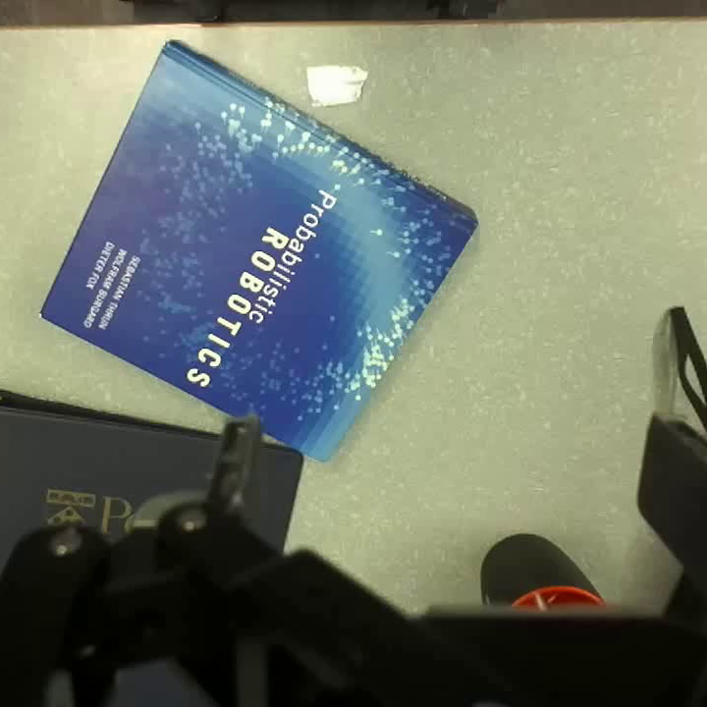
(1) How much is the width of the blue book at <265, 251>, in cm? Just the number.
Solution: 23.5
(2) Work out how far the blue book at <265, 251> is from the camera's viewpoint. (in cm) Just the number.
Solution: 49.6
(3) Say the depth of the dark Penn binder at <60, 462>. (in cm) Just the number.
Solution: 55.7
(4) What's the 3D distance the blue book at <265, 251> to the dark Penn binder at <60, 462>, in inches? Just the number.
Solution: 9.1
